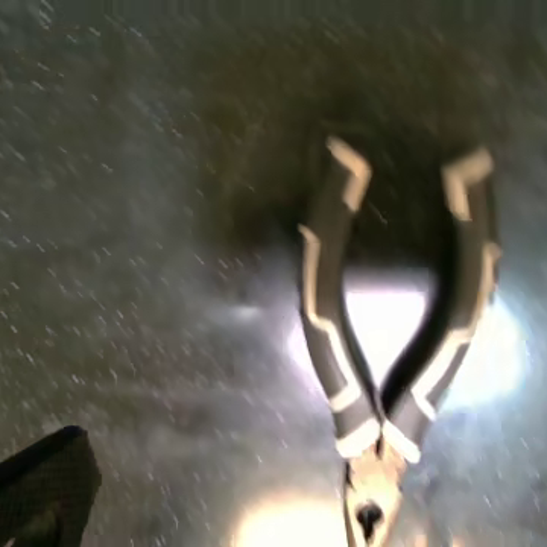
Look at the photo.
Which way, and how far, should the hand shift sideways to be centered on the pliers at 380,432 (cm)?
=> 1.6 to the right
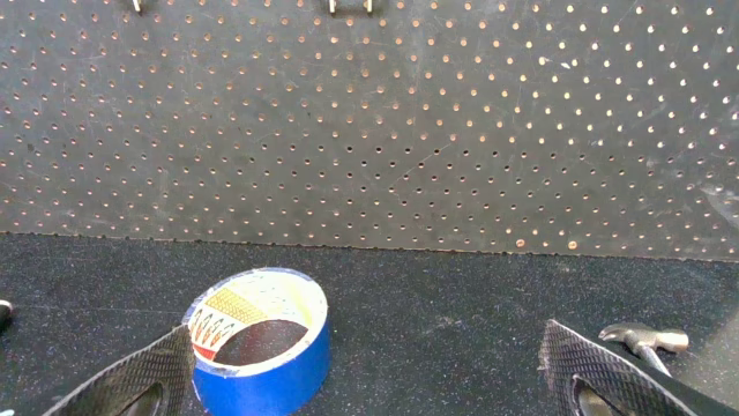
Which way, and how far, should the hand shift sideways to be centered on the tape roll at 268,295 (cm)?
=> 7.7 to the left
